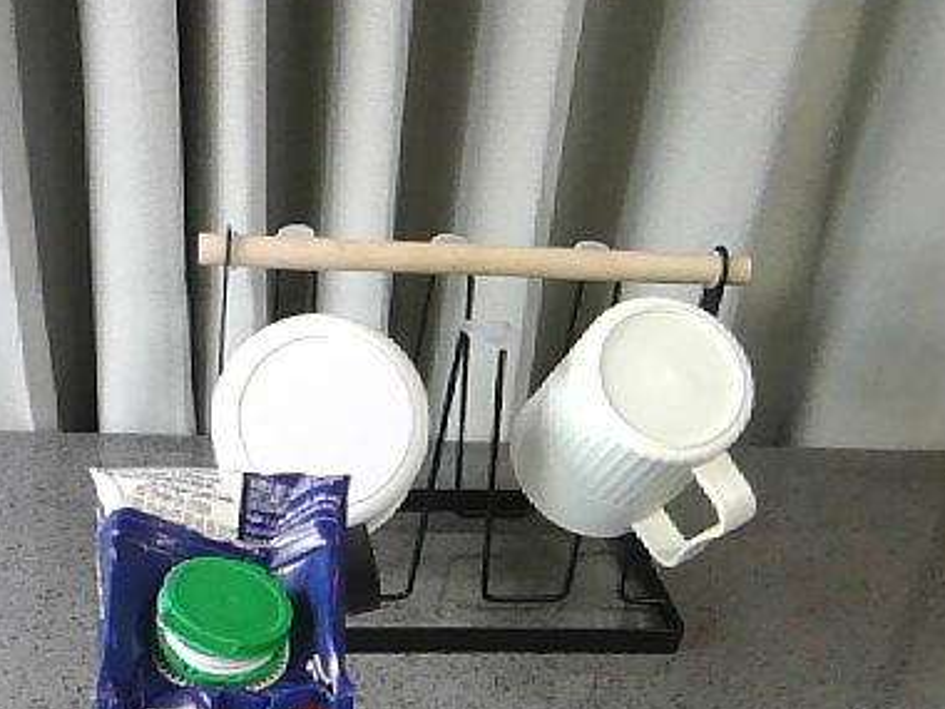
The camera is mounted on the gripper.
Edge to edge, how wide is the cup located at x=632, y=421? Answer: 3.9 in.
